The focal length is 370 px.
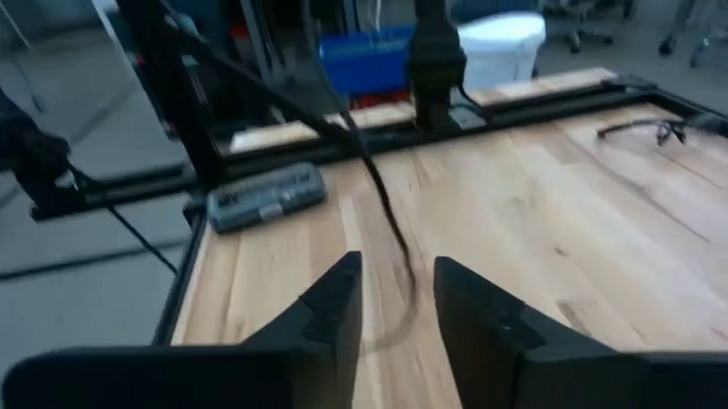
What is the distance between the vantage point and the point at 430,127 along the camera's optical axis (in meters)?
0.581

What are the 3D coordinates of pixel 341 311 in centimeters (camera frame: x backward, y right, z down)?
(-6.9, -0.5, 2.0)

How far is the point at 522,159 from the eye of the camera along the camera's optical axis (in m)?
0.521

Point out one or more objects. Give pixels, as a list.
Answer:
- cord (387, 211)

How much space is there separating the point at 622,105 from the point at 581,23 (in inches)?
138.42

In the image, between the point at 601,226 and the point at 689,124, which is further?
the point at 689,124

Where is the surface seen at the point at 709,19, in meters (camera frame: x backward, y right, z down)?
(-2.686, 2.515, -1.369)

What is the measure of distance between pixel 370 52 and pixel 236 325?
5.638 ft

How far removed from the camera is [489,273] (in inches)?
14.53

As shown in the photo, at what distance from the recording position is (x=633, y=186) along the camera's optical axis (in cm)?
44.3

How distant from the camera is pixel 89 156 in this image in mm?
2586

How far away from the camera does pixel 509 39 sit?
4.971ft

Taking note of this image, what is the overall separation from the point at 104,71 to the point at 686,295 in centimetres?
571.1

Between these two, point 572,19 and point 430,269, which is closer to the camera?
point 430,269

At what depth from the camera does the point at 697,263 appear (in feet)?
1.136

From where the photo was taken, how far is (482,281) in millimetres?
87

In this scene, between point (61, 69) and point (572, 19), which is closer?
point (572, 19)

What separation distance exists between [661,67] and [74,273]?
3.735 meters
